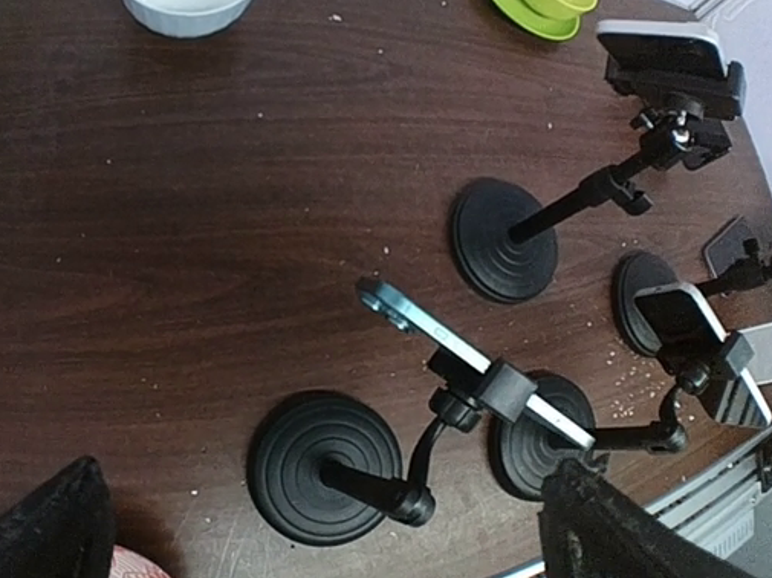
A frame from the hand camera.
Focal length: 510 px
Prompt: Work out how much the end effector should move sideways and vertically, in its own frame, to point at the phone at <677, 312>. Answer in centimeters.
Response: right 24.7 cm, then down 9.0 cm

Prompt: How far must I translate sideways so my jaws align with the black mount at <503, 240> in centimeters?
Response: right 15.1 cm

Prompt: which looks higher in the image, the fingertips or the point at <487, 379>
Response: the point at <487, 379>

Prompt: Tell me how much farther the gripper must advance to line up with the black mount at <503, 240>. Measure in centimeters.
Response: about 31.8 cm

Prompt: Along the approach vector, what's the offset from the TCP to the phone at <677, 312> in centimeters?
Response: about 18.8 cm

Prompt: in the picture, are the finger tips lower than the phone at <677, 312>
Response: yes

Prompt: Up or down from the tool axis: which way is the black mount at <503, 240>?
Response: down

